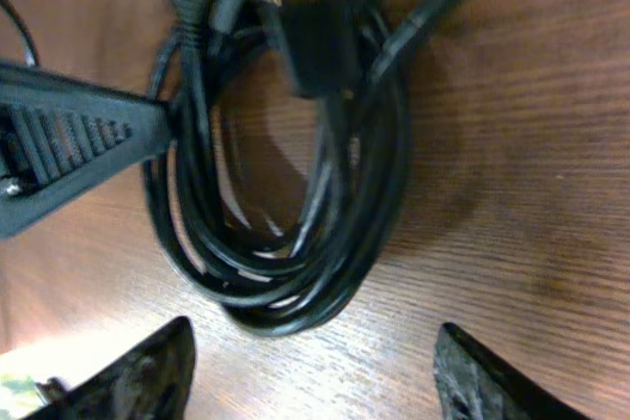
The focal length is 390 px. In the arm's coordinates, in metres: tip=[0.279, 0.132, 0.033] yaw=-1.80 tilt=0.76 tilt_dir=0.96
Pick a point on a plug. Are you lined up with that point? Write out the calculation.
Plug: pixel (309, 14)
Going straight down, the gripper lands at: (407, 292)
Error right in the image ≈ 0.007 m (as if seen from straight overhead; perspective puts the point's pixel left of the landing spot)
Error up in the image ≈ 0.072 m
Image right, in the arm's axes = (cos(yaw), sin(yaw)) = (cos(-1.80), sin(-1.80)) = (-0.227, -0.974)
Image up, in the arm's axes = (-sin(yaw), cos(yaw)) = (0.974, -0.227)
Move = error right · image right + error up · image up = 0.007 · (-0.227, -0.974) + 0.072 · (0.974, -0.227) = (0.069, -0.023) m
New position = tip + move = (0.279, 0.132) + (0.069, -0.023) = (0.348, 0.109) m
Length of the move = √(0.069² + (-0.023)²) = 0.073 m
Lined up (within 0.02 m)? 0.073 ≥ 0.02, so no
